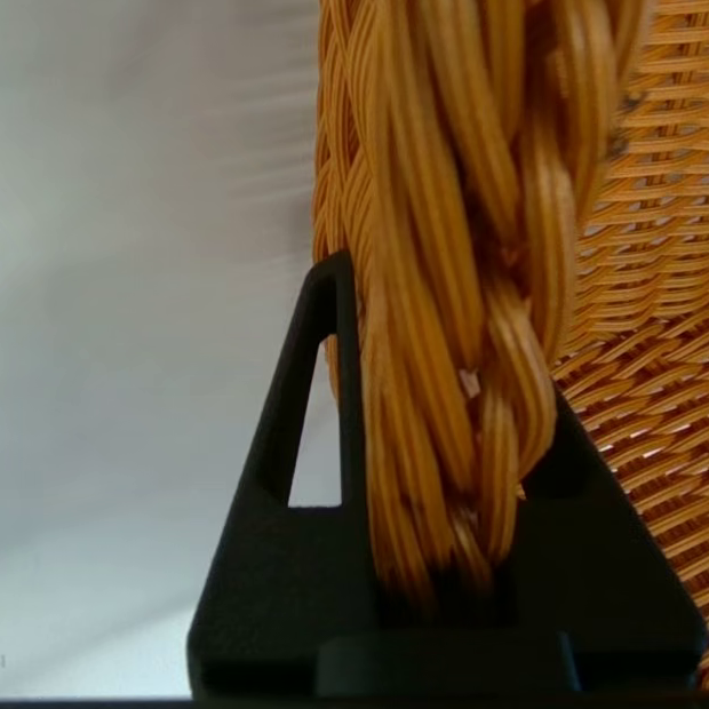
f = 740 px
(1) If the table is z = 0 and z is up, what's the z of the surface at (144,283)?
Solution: 0.0 cm
